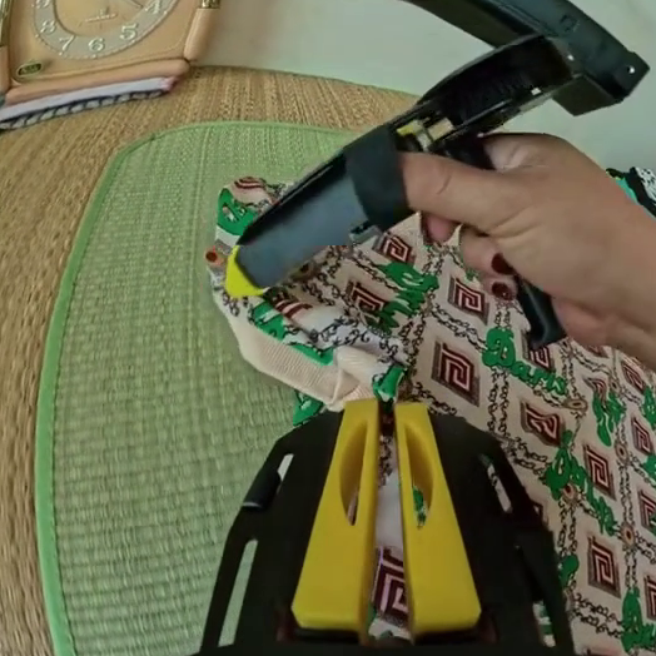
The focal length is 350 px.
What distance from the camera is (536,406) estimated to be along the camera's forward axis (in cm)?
27.5

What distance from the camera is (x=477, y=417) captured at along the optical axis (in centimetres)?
25.5

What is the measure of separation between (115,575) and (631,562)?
40.5 cm

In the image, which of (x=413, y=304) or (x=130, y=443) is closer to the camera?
(x=130, y=443)

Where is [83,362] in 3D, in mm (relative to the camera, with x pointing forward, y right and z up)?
(225, -176, -14)

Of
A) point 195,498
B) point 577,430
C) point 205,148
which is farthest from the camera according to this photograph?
point 205,148

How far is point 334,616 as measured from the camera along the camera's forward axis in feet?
0.17

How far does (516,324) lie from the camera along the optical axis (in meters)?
0.33

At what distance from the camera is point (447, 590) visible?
5.3 cm

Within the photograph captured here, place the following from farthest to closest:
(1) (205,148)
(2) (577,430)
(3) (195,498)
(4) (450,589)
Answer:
1. (1) (205,148)
2. (2) (577,430)
3. (3) (195,498)
4. (4) (450,589)

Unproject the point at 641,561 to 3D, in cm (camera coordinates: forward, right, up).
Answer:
(18.6, 28.7, -20.0)

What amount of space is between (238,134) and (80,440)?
400 mm

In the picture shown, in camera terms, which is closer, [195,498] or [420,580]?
[420,580]

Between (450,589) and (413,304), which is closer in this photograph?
(450,589)

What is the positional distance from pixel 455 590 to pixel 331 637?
27mm

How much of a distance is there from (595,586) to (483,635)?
262 mm

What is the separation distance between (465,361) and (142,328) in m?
0.26

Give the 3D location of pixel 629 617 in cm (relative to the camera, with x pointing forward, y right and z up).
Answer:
(15.0, 25.0, -23.0)

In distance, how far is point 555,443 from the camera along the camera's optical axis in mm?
254

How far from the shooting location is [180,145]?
0.40 m

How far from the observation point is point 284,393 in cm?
23.0

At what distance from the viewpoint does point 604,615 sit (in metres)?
0.15

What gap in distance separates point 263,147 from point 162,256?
0.22m
